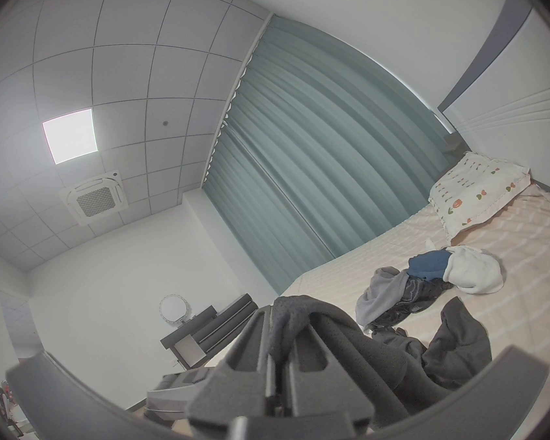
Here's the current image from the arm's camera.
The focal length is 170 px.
From where the camera sits, does the spot at pixel [377, 223] lie nearer than the spot at pixel [174, 177]?

Yes

camera to the spot at pixel [206, 336] distance pls

About 222 cm

When you look at this picture and think about how far things are from the camera, which would you say is nearer, the spot at pixel [229, 130] or the spot at pixel [179, 214]?

The spot at pixel [229, 130]

What is the depth value of the spot at pixel [264, 170]?

About 223 cm

Determine the distance from the spot at pixel [174, 177] to the spot at pixel [148, 328].

About 267 cm

From this vantage point, how far off is the spot at pixel [148, 328]?

About 210 cm

Report the point-to-point distance between the spot at pixel [264, 170] and the spot at pixel [206, 336].

About 267 cm

